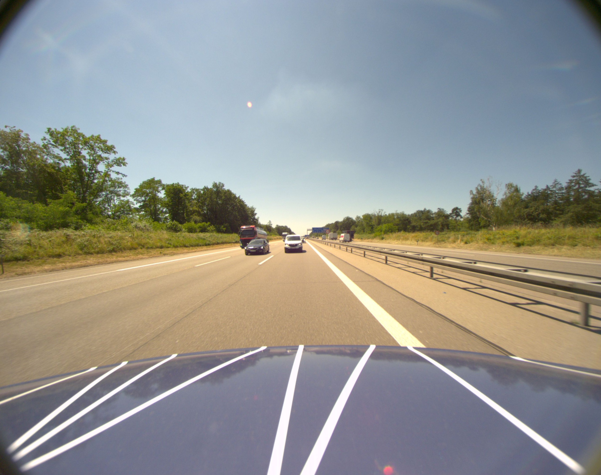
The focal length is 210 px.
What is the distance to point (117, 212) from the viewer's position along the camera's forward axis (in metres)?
56.1

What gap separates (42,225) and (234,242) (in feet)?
100

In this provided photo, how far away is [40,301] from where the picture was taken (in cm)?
633

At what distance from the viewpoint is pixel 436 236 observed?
4126 cm

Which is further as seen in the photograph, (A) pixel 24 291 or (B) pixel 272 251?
(B) pixel 272 251

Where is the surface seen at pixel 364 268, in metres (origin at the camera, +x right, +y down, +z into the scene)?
(3.10, 1.41, 10.45)

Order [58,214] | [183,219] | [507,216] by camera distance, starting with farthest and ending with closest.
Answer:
[183,219]
[507,216]
[58,214]

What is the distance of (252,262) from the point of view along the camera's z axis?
14.5 m

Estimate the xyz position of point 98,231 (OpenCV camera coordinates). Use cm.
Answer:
(-1925, -83, 1996)

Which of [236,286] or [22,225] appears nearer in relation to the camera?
[236,286]

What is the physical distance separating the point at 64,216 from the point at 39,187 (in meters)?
17.0

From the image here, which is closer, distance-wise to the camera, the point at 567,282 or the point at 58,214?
the point at 567,282

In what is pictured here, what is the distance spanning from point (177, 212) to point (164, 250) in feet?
184

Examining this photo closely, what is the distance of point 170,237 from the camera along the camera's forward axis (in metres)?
27.5

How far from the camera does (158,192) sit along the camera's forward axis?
71.5 m

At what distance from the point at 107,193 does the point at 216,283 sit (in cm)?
7432

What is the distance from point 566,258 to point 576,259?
0.56m

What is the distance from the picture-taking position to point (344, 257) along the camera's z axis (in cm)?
1573

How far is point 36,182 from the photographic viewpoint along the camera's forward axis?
31757 mm

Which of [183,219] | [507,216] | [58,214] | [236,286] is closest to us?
[236,286]

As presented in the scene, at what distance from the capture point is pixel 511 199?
155ft

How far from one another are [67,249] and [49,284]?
8.14 m

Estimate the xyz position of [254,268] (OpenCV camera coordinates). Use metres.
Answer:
(-2.53, 1.57, 11.42)
